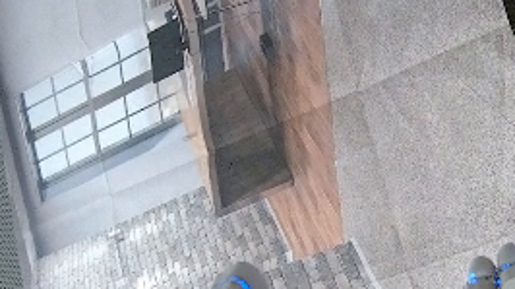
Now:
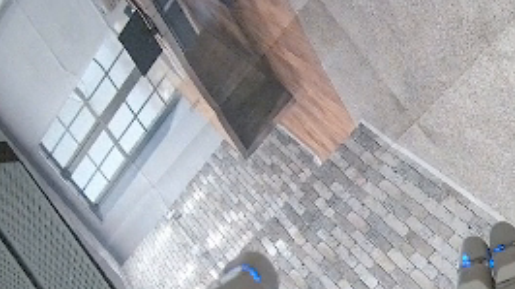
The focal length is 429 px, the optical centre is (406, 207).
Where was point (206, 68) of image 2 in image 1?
[219, 107]
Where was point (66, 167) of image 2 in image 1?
[35, 130]
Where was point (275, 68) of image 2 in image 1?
[287, 142]
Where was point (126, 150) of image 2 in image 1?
[102, 145]
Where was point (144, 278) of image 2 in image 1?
[55, 284]
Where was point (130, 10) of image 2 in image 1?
[171, 16]
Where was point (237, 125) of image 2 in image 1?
[223, 177]
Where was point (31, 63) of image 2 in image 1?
[53, 15]
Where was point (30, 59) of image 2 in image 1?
[53, 10]
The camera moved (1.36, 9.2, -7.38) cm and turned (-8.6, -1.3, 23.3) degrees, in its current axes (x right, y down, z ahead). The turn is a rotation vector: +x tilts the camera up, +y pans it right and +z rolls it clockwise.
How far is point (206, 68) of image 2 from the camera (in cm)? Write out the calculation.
Same point in image 1: (219, 107)
Lens distortion: small, but non-square pixels can throw off triangulation
Depth ≈ 65.0 cm
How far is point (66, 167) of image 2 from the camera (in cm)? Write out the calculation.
Same point in image 1: (35, 130)
Lens distortion: small, but non-square pixels can throw off triangulation
Depth ≈ 75.4 cm
